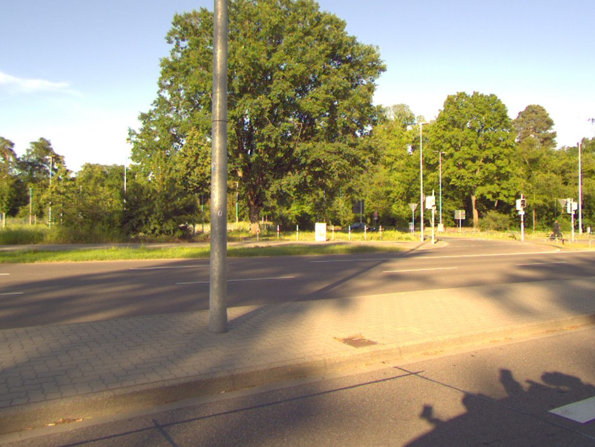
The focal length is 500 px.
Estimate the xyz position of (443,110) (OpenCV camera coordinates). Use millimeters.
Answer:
(22701, -17013, 80652)

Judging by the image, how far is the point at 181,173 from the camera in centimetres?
2974

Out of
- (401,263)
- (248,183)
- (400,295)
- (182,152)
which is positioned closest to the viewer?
(400,295)

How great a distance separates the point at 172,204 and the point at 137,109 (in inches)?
822

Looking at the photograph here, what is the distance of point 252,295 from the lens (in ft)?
28.1

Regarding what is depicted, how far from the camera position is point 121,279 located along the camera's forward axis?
10219 mm

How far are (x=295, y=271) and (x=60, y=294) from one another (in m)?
5.85

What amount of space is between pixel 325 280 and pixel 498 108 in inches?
2948

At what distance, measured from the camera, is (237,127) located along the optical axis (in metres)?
41.4

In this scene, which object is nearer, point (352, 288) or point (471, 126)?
point (352, 288)

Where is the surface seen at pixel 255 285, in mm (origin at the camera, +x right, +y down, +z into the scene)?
(-835, 1158, 9700)

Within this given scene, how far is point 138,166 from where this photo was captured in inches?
1536

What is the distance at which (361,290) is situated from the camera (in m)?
9.41

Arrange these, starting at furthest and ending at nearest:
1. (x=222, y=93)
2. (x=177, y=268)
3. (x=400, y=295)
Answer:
1. (x=177, y=268)
2. (x=400, y=295)
3. (x=222, y=93)

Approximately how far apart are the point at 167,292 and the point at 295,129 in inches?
1347

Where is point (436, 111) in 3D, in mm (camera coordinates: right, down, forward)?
(21658, -17017, 80731)

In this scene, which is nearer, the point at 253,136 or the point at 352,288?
the point at 352,288

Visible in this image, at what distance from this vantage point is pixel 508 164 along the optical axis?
80.7 metres

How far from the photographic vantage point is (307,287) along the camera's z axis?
9.59 metres

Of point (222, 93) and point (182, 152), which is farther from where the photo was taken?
point (182, 152)

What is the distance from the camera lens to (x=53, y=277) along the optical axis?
33.5 ft

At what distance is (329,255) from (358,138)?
78.2 feet

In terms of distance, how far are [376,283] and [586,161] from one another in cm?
8527
